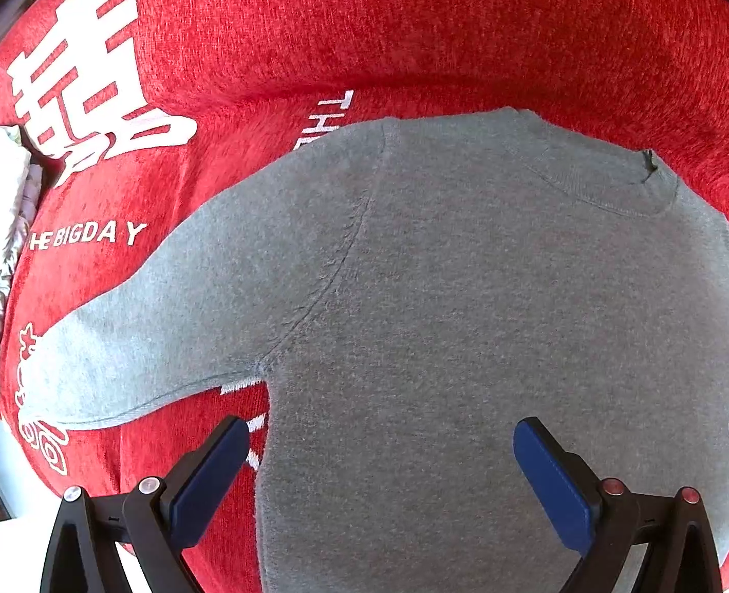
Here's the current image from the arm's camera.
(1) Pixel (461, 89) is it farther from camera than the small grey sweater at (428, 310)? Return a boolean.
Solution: true
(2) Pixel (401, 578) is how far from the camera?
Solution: approx. 0.112 m
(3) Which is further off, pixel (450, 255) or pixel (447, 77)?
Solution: pixel (447, 77)
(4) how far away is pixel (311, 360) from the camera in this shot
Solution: approx. 0.153 m
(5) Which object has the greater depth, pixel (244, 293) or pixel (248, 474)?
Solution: pixel (244, 293)
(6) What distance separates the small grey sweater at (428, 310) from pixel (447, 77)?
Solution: approx. 0.191 m
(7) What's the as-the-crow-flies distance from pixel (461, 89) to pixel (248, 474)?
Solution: approx. 0.308 m
